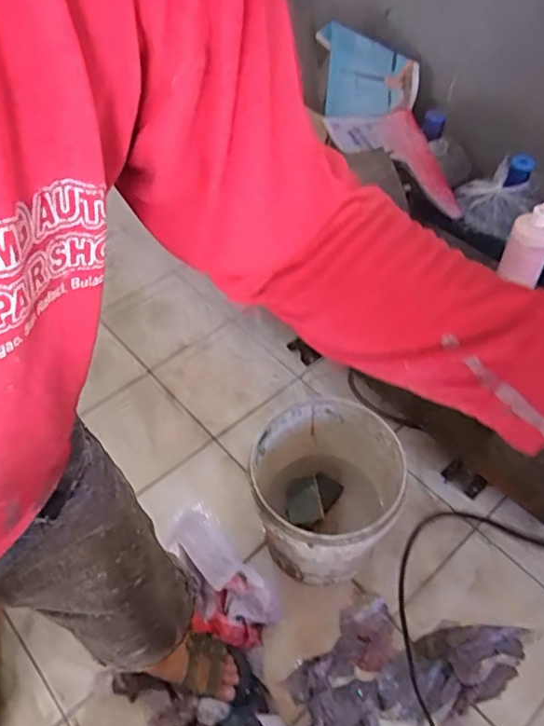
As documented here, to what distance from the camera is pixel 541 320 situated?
29.2 centimetres

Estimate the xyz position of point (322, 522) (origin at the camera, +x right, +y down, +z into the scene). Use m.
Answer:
(0.107, 0.334, 1.196)

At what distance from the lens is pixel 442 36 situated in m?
1.561

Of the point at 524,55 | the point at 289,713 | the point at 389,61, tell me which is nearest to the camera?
the point at 289,713

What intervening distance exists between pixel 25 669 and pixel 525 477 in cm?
108.9

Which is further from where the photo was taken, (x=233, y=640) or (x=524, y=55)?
(x=524, y=55)

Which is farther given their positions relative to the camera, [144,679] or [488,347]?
[144,679]

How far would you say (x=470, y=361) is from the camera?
0.320 m

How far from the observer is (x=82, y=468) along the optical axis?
0.527 meters

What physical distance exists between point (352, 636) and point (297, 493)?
1.006 ft

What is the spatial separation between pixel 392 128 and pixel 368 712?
1.439 meters

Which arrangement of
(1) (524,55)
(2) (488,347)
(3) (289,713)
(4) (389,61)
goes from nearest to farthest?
(2) (488,347)
(3) (289,713)
(1) (524,55)
(4) (389,61)

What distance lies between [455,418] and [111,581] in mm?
930

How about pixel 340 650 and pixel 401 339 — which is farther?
pixel 340 650

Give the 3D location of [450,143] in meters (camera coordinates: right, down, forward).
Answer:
(0.495, -0.606, 1.591)

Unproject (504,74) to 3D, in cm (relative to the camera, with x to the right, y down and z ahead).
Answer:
(60.0, -74.5, 148.2)

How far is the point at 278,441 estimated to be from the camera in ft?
4.113

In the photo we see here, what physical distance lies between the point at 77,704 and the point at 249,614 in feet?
1.201

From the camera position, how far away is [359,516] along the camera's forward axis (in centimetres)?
120.3

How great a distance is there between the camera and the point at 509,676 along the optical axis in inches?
44.03

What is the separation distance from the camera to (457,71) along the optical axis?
1.565 meters

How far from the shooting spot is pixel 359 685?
1111 millimetres

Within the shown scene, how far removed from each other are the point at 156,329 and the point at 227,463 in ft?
1.570
